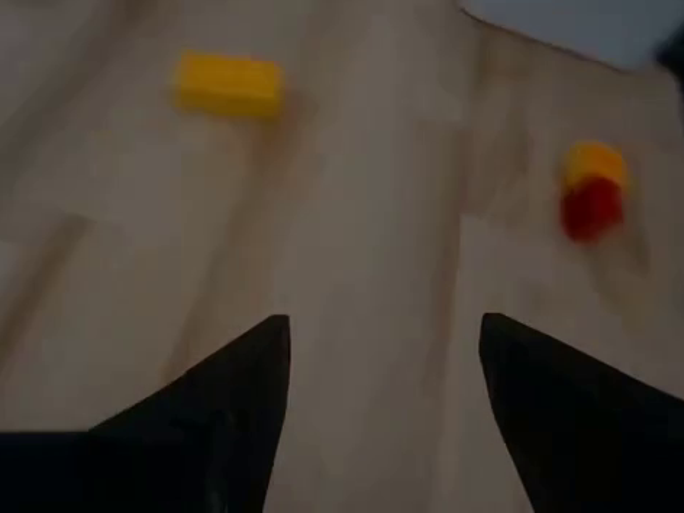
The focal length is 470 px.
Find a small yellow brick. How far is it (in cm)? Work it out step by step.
Location: (225, 86)
Opposite edges: (175, 79), (280, 91)
Apparent size = √((280 − 175)² + (91 − 79)²) = 106 px
Physical size ≈ 6.4 cm
Distance = focal length × physical size / apparent size = 470 × 6.4 / 106 = 28.4 cm
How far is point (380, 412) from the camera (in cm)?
24.0
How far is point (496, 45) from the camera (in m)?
0.399
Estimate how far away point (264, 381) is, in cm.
8.4
